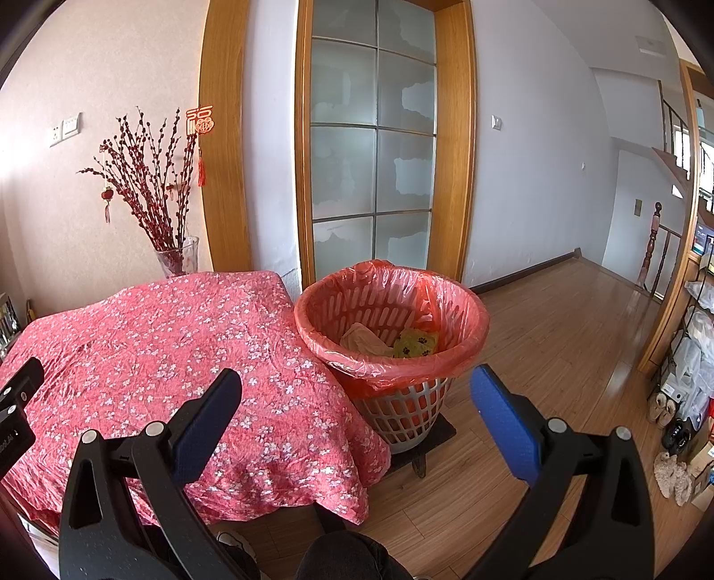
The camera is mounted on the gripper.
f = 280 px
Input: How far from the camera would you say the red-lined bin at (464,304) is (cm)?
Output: The red-lined bin at (464,304) sits about 42.8 centimeters away.
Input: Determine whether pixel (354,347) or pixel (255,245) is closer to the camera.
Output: Pixel (354,347), it seems.
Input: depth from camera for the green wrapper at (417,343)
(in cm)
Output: Around 49.5 centimeters.
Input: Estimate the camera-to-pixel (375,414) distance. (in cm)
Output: 36.0 centimeters from the camera.
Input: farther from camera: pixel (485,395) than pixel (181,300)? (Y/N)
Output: N
